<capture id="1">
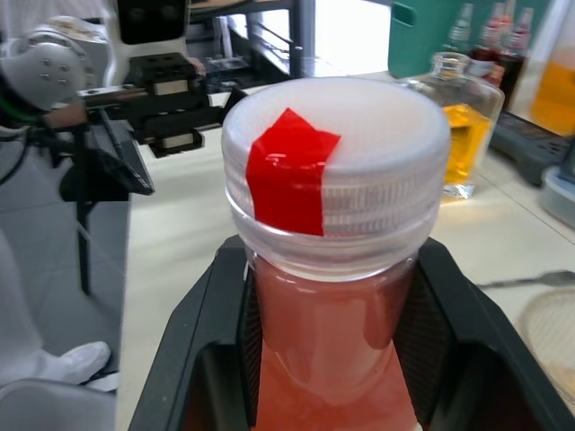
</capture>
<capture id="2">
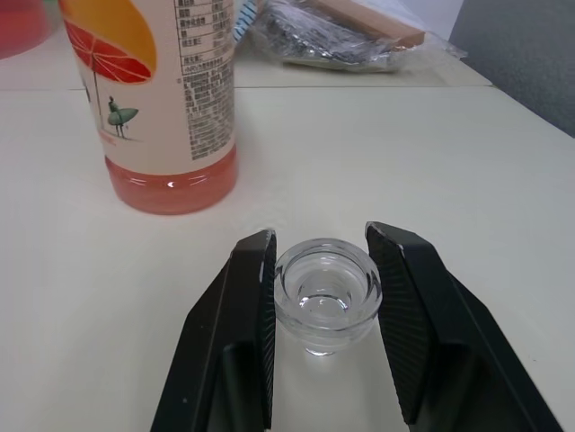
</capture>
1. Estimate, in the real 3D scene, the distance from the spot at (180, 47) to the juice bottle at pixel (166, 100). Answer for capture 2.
2.0 cm
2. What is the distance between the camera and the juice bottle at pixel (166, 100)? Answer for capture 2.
13.0 cm
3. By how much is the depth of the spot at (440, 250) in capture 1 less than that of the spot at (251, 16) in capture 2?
19.9 cm
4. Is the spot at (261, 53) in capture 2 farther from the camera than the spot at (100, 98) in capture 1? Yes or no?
Yes
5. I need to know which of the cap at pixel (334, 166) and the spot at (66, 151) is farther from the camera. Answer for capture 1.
The spot at (66, 151)
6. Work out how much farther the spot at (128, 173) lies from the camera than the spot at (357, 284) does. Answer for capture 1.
12.8 cm
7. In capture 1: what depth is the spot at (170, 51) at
23.0 cm
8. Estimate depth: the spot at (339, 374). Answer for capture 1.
7.9 cm
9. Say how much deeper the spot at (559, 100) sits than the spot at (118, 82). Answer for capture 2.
19.4 cm
